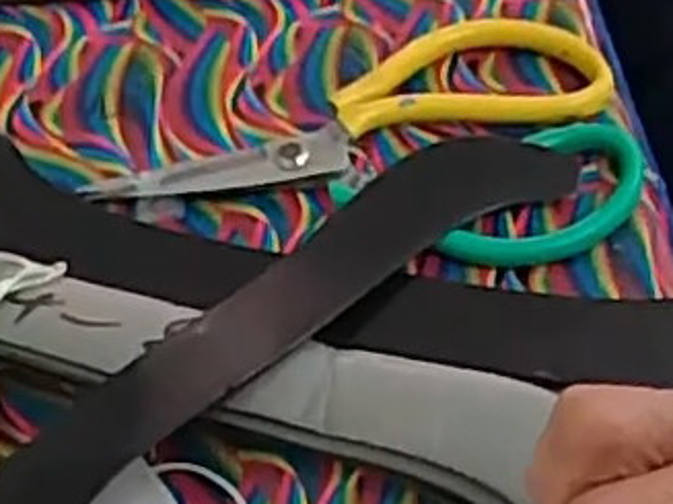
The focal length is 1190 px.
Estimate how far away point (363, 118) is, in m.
0.408
